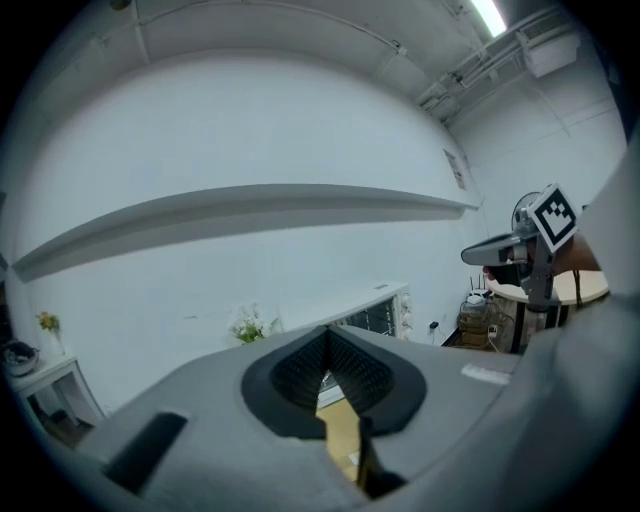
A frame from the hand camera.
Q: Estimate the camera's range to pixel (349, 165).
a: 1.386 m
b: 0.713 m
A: b
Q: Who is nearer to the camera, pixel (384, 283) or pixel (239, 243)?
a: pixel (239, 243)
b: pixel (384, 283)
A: b
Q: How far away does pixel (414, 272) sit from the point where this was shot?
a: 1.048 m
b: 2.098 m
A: a
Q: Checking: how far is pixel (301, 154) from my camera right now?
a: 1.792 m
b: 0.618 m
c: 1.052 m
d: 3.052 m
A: b
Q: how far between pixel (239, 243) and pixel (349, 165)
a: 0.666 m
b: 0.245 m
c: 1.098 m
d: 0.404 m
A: a
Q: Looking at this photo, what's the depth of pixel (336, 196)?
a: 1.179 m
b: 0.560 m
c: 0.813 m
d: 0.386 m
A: c
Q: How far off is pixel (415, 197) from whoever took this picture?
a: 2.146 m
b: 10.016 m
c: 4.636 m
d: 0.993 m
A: d
